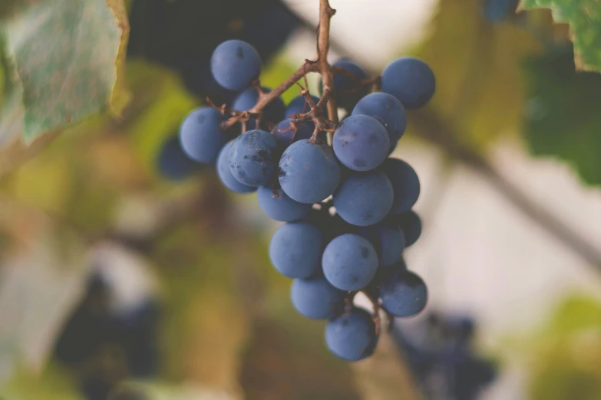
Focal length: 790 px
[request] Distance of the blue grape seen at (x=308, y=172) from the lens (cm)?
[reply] around 17.7 cm
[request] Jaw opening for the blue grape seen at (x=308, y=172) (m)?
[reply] around 0.015 m
